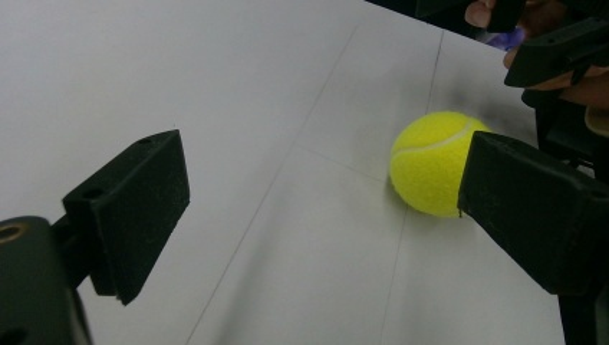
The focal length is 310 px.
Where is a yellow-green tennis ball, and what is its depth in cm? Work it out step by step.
Pixel: (430, 150)
Opposite edges: (415, 207), (450, 112)
Size in the image = sqrt((450 - 415)**2 + (207 - 112)**2) = 101 px
Real size ~ 6.4 cm
Depth = focal length * real size / size in the image = 310 * 6.4 / 101 = 19.6 cm
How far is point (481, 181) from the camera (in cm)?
7.7
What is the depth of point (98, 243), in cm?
6.2
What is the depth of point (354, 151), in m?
0.241
